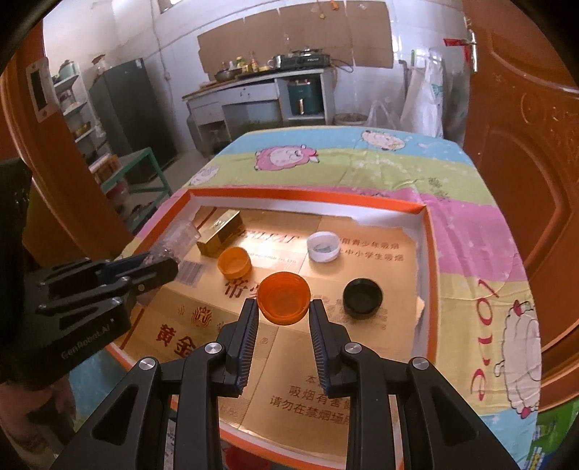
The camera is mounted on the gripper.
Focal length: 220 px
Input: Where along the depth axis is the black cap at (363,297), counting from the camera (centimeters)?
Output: 15.6
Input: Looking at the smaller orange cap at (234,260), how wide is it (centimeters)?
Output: 3.1
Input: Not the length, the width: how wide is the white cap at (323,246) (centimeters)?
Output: 3.0
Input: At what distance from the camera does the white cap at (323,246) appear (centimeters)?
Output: 19.8
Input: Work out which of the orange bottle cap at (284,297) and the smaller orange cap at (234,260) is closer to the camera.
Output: orange bottle cap
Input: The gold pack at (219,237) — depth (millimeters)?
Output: 230
